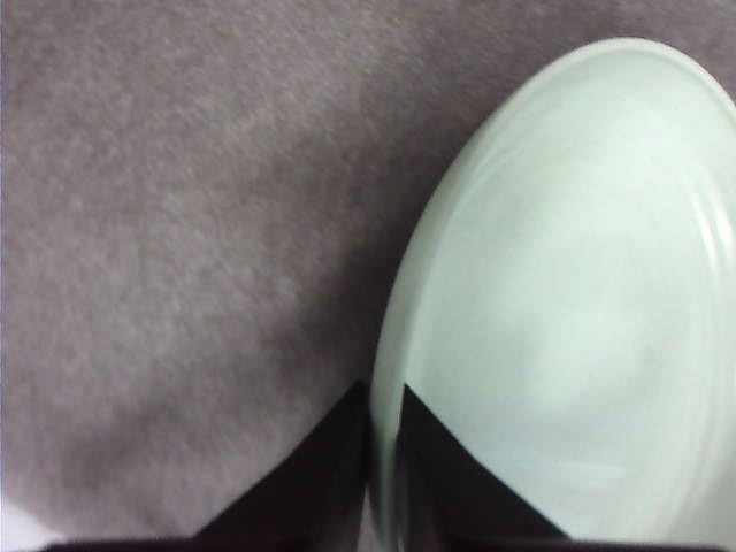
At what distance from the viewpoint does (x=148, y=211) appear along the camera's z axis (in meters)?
0.141

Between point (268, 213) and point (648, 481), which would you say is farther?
point (648, 481)

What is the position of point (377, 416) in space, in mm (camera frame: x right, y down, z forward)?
(0, 28, 102)

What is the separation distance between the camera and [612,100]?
0.159 meters

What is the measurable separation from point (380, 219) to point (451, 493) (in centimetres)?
10.0

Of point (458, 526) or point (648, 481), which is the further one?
point (648, 481)

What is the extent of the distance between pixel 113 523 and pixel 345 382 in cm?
7.4

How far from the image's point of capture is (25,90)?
130 mm

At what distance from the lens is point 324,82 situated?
0.152 m

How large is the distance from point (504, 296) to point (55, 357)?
0.125 m

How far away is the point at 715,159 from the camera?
0.594 ft

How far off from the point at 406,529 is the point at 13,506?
11.3 cm

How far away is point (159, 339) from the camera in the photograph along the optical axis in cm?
14.4

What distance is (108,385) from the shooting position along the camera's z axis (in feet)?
0.464

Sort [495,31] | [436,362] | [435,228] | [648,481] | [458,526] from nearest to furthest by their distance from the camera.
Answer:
[458,526] < [435,228] < [436,362] < [495,31] < [648,481]

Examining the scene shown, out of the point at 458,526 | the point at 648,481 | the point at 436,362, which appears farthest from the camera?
the point at 648,481

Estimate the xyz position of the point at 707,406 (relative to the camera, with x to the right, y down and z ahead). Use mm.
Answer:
(126, 51, 200)

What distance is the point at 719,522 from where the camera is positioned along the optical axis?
19.6 cm

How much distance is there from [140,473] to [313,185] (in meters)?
0.094

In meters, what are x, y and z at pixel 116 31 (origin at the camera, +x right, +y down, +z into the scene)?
(-0.068, -0.063, 0.136)

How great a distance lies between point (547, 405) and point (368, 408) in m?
0.090

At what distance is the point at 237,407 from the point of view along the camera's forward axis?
5.99 inches
